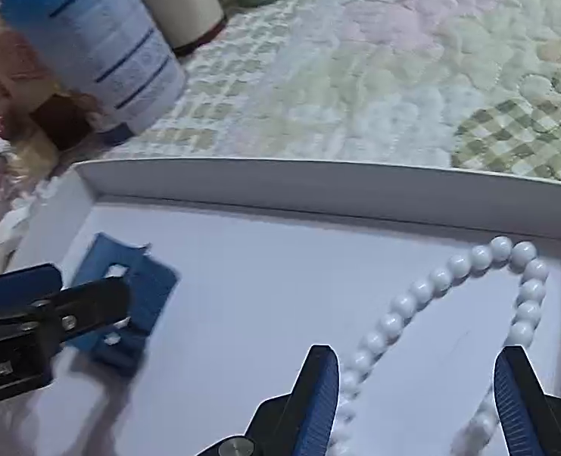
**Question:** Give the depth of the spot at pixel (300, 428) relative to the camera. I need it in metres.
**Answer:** 0.085 metres

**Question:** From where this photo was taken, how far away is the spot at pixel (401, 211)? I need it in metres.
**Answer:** 0.201 metres

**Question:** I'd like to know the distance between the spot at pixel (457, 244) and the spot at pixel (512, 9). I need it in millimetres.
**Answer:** 205 millimetres

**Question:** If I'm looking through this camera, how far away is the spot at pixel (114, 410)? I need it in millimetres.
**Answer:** 220 millimetres

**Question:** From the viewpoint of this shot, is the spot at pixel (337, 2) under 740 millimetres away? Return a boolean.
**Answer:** true

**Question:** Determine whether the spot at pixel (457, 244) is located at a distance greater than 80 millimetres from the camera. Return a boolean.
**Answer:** true

